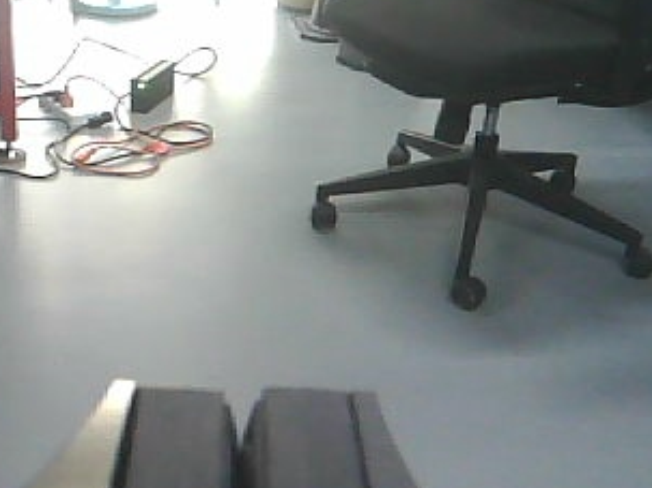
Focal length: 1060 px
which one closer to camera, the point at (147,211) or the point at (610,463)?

The point at (610,463) sits closer.

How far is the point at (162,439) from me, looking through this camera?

About 0.11 metres from the camera.

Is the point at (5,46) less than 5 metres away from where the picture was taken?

yes

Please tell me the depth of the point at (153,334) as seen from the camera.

1.74 metres or so.

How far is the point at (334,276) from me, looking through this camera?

Approximately 1.97 metres.

